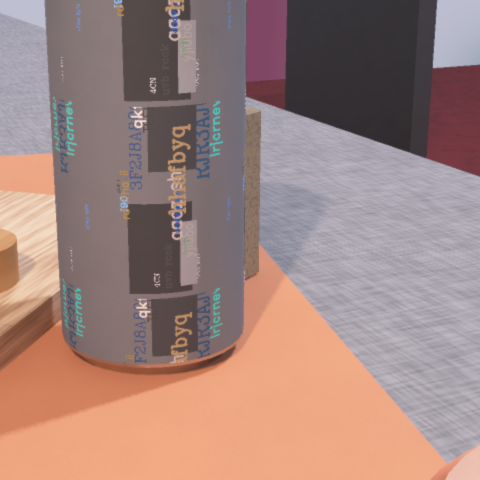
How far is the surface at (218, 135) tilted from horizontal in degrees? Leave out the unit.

90

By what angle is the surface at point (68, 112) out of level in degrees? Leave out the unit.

90

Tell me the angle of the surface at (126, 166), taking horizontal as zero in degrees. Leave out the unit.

90

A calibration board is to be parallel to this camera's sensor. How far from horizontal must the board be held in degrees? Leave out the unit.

72

